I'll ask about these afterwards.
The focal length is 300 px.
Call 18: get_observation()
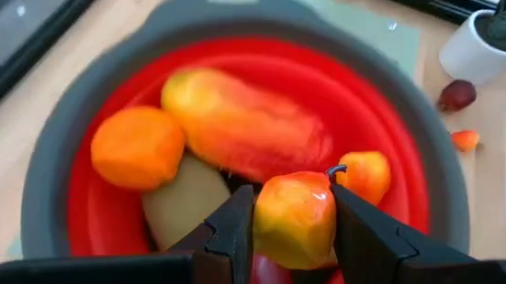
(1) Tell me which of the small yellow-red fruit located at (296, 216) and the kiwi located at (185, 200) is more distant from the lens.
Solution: The kiwi.
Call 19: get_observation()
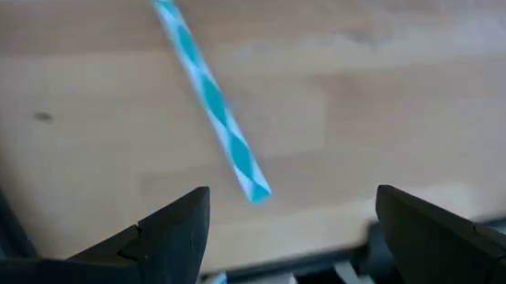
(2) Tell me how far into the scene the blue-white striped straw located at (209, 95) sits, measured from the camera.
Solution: About 158 millimetres.
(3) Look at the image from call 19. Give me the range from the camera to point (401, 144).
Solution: About 200 millimetres.
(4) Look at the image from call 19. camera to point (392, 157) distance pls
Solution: About 204 millimetres.
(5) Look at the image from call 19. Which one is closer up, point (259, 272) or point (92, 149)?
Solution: Point (92, 149).
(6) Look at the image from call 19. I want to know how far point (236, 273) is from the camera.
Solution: About 232 millimetres.
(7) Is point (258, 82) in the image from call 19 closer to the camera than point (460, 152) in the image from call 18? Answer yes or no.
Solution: Yes.
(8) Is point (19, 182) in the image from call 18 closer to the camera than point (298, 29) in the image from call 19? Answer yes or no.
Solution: No.
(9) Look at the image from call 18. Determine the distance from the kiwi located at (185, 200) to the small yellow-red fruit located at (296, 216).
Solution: About 79 millimetres.
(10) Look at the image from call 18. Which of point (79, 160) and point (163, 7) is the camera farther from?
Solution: Point (163, 7).
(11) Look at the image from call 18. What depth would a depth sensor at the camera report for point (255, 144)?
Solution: About 163 millimetres.
